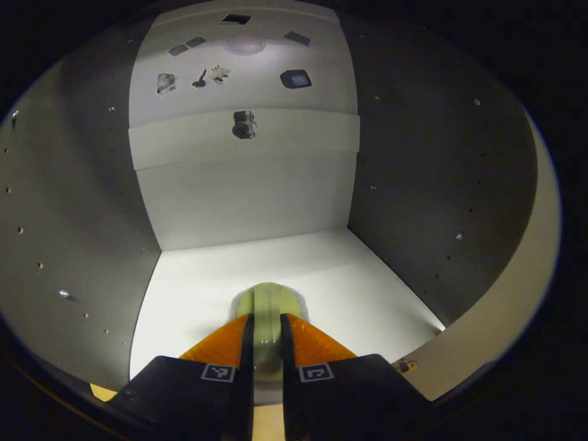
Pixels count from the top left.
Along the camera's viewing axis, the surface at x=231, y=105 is 22.5 cm out.
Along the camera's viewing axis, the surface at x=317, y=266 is 27.7 cm out.
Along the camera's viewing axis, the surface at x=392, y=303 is 20.6 cm out.
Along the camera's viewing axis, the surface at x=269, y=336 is 11.2 cm out.
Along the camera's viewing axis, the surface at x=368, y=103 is 24.6 cm out.
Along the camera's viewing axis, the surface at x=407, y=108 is 18.1 cm out.
